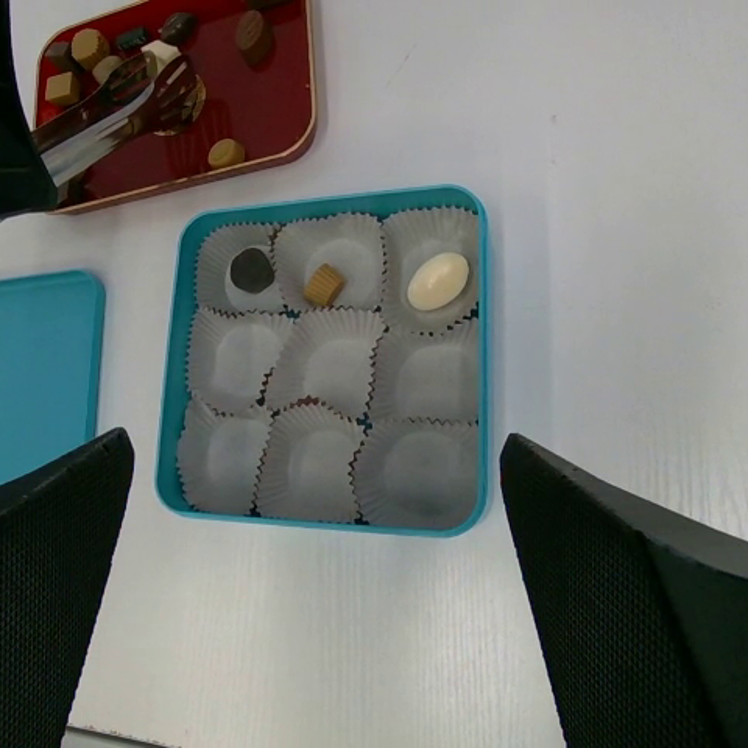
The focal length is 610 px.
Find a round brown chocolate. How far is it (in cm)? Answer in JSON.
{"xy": [254, 35], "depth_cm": 43.4}
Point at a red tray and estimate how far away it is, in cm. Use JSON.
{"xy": [262, 108], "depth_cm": 43.7}
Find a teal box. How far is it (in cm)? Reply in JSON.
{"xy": [379, 203], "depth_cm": 35.3}
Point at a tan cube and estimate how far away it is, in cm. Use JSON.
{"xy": [61, 86], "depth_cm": 48.5}
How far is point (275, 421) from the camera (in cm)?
35.9
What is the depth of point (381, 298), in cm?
36.5
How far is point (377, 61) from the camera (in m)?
0.42
